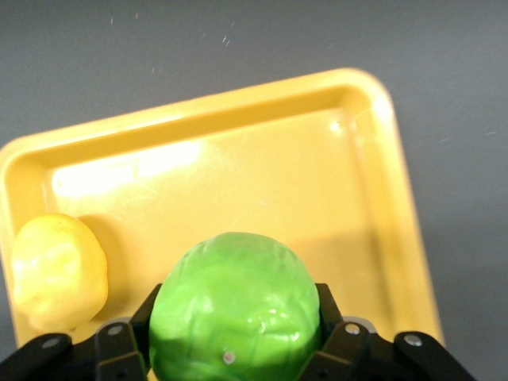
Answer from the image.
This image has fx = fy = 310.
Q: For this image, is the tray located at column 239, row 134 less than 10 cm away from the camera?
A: No
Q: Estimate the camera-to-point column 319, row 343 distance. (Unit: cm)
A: 11.7 cm
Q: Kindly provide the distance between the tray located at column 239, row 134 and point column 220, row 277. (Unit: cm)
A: 17.6 cm
